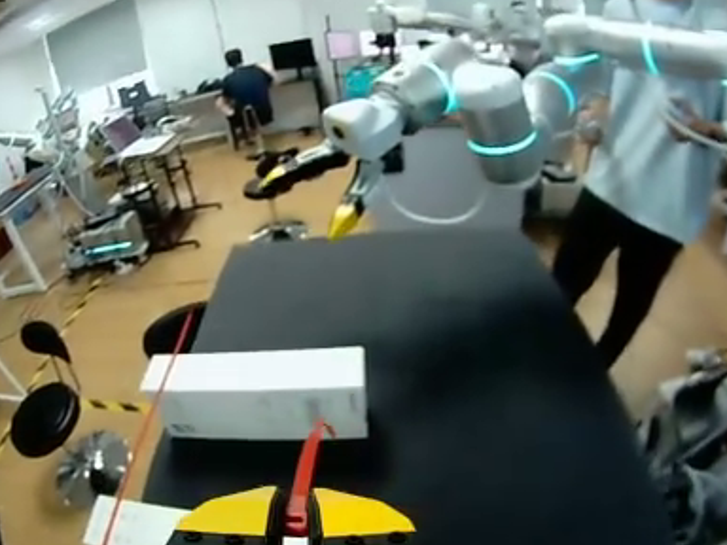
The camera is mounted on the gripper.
I'm checking: the spot at pixel (343, 256) further than 60 inches from the camera? Answer yes or no. no
what is distance of the spot at pixel (214, 97) to the camera 172.9 inches
Work out how far the spot at pixel (214, 97) is from the spot at pixel (194, 375). 190.6 inches
What's the 3D distance the spot at pixel (445, 352) to the spot at pixel (343, 256)? 13.2 inches
